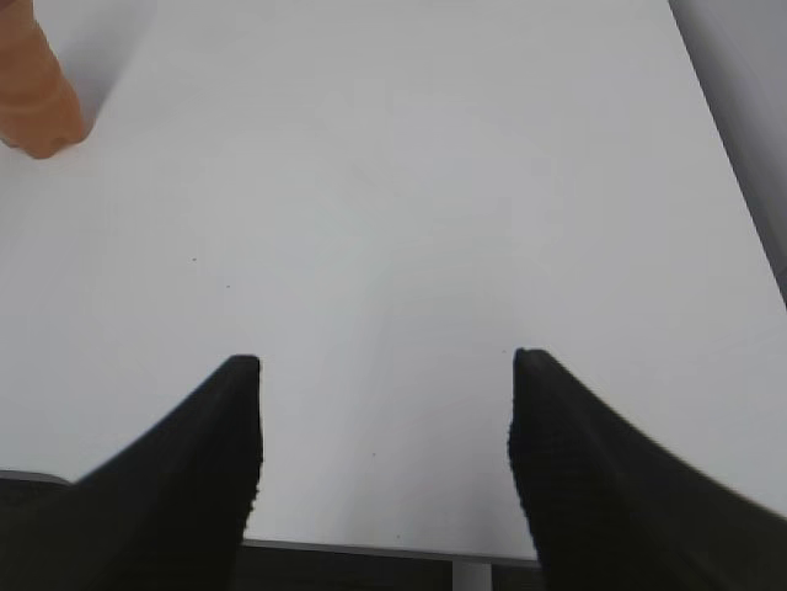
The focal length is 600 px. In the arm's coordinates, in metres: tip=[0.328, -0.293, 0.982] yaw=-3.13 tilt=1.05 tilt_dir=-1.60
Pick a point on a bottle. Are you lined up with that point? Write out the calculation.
Bottle: pixel (42, 120)
Where the gripper would land if it went straight down: (353, 580)
Gap right in the picture ~ -0.225 m
Gap up in the picture ~ 0.290 m
Picture right, in the arm's axes = (cos(yaw), sin(yaw)) = (cos(-3.13), sin(-3.13)) = (-1.000, -0.012)
Picture up, in the arm's axes = (-sin(yaw), cos(yaw)) = (0.012, -1.000)
Move = gap right * picture right + gap up * picture up = -0.225 * (-1.000, -0.012) + 0.290 * (0.012, -1.000) = (0.228, -0.287) m
New position = tip + move = (0.328, -0.293) + (0.228, -0.287) = (0.556, -0.580) m
Distance to move = sqrt(0.228**2 + (-0.287)**2) = 0.367 m
Lined up (within 0.02 m)? 0.367 >= 0.02, so no
